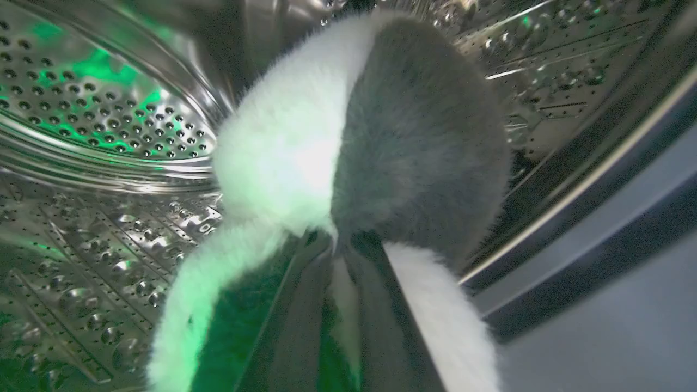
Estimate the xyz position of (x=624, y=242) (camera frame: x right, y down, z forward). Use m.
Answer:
(0.112, 0.021, 0.101)

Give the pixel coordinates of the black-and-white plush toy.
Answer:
(353, 136)

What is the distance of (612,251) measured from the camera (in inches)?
4.07

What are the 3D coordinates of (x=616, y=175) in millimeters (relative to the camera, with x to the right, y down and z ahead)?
(112, -6, 105)

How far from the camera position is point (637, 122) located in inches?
4.00

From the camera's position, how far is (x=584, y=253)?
0.361ft

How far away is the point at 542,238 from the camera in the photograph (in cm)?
12.2

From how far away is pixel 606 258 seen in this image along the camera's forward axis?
105 mm

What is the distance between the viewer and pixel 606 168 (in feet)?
0.355

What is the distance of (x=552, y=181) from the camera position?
130 mm

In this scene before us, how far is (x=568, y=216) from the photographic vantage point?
11.7 centimetres
